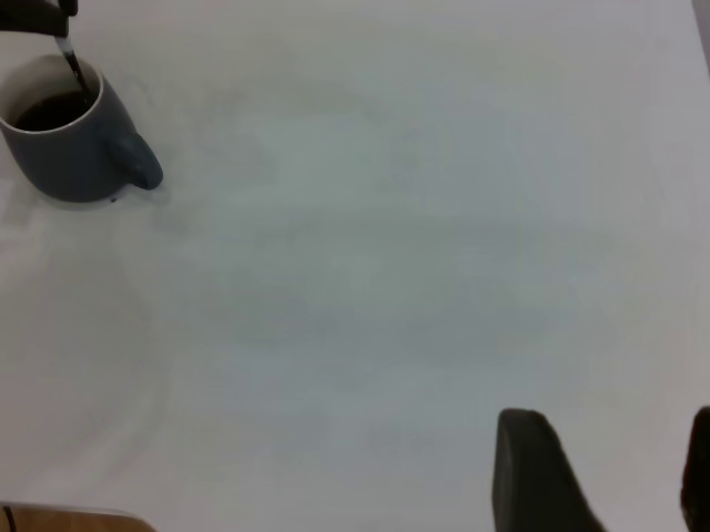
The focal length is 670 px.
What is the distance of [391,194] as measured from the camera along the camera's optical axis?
0.56 meters

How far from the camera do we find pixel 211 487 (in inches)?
17.43

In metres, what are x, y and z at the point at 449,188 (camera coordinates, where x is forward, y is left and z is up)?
(0.561, -0.084, 0.069)

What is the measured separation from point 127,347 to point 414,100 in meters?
0.32

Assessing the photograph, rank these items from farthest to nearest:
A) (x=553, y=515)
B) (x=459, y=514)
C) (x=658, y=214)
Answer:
1. (x=658, y=214)
2. (x=459, y=514)
3. (x=553, y=515)

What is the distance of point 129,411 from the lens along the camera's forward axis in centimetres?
46.5

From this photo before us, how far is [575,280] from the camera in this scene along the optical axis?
52.3cm

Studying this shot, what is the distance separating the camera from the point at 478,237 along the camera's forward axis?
539mm

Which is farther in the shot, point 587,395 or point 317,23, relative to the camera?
point 317,23

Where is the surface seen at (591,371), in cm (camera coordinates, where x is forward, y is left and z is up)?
(48.8, -17.4, -7.2)

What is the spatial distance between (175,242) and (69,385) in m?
0.13

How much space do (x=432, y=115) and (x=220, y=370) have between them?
11.43 inches

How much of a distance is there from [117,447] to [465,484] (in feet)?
0.76

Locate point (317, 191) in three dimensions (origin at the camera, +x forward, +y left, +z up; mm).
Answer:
(556, 26, 67)

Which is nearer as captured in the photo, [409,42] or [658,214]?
[658,214]

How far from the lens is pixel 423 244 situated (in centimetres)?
53.5

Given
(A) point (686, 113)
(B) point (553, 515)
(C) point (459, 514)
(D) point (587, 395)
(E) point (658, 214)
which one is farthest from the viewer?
(A) point (686, 113)

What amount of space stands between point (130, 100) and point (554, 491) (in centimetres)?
57.4

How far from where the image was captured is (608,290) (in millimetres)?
520

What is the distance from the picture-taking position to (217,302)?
50.6 cm

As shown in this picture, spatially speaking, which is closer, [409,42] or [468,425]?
[468,425]

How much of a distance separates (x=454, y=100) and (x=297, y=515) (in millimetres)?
377

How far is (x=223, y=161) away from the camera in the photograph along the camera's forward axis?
1.860 feet
